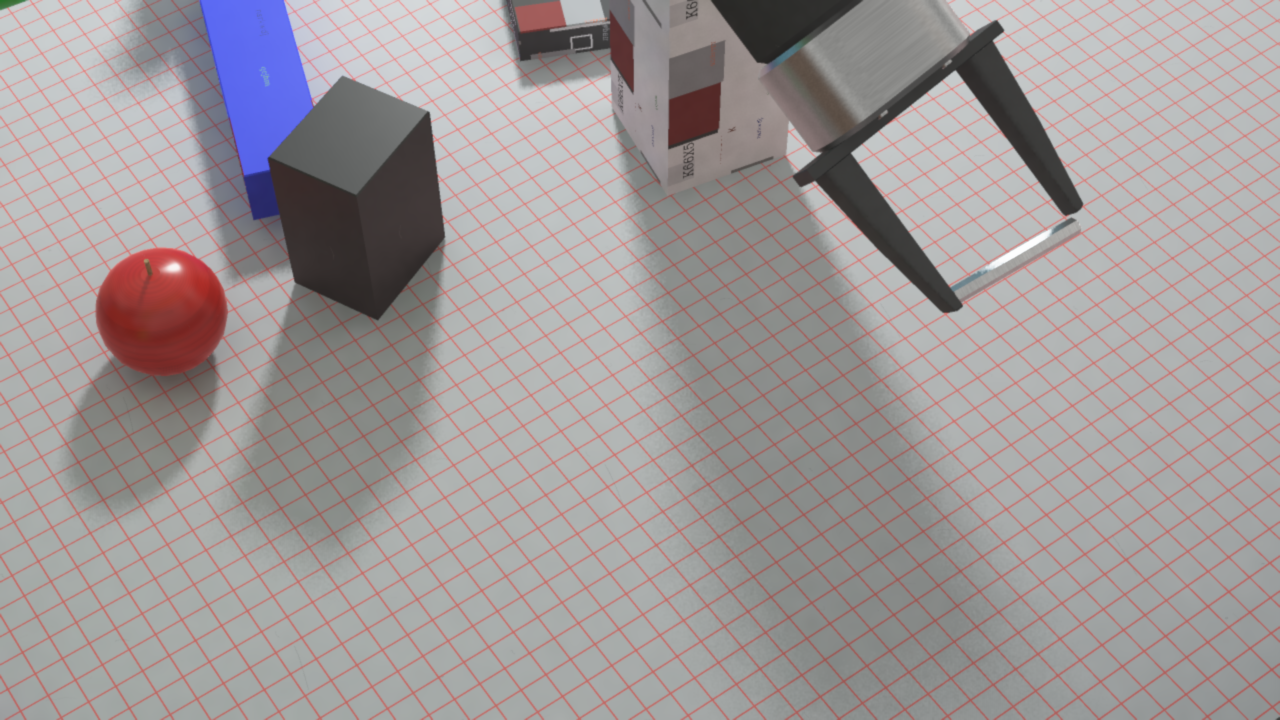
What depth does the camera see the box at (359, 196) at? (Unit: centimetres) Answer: 100.0 centimeters.
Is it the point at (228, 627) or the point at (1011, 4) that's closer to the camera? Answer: The point at (228, 627).
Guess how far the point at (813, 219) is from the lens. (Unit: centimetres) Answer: 111.8 centimeters.
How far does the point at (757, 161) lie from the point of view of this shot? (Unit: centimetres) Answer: 114.0 centimeters.
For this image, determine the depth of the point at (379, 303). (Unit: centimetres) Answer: 106.9 centimeters.
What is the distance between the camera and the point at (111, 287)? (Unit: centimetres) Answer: 102.0 centimeters.
